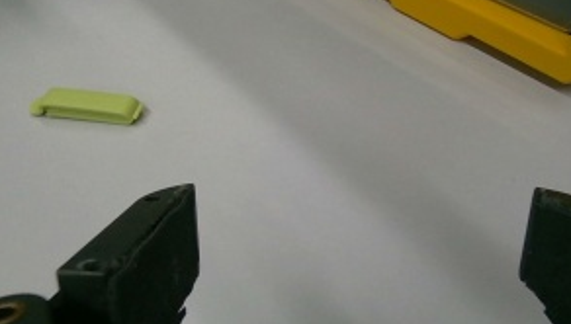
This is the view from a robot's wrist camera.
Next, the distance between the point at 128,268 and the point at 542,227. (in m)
0.082 metres.
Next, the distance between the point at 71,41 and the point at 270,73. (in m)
0.145 metres.
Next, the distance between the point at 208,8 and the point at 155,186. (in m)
0.149 metres.
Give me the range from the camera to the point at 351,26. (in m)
0.267 metres.
